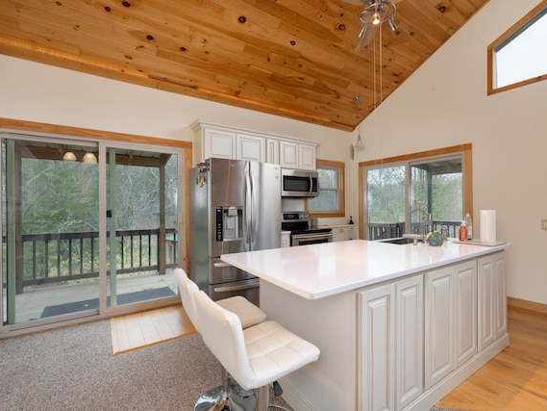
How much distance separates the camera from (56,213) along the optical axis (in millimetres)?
3102

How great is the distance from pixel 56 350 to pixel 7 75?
2.69 meters

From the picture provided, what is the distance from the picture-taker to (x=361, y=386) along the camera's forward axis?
1.33m

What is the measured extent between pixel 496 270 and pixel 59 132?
14.7 feet

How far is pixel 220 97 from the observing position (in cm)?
390

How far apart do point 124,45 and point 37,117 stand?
1.17m

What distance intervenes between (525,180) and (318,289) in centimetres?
350

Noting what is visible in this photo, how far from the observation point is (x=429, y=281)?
1.67 metres

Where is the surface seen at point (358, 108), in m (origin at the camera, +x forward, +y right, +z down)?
(4.83, 1.52, -1.74)

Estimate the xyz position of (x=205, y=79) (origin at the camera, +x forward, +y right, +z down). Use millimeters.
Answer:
(3575, -883, -1639)

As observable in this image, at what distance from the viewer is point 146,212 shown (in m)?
3.58

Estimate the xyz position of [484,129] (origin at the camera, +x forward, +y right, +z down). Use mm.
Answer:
(3502, 2801, -1004)

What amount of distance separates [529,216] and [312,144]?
9.71 ft

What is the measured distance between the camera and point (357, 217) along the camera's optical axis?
17.4 feet

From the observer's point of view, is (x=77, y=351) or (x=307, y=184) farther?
(x=307, y=184)

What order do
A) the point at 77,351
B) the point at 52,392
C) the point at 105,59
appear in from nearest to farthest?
the point at 52,392 → the point at 77,351 → the point at 105,59

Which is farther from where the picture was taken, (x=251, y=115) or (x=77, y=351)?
(x=251, y=115)

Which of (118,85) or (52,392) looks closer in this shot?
(52,392)

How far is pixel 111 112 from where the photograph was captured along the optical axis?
128 inches

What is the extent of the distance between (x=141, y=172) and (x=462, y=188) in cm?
440

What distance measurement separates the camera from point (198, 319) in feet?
4.79

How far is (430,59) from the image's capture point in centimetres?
408

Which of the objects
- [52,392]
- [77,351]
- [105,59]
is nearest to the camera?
[52,392]
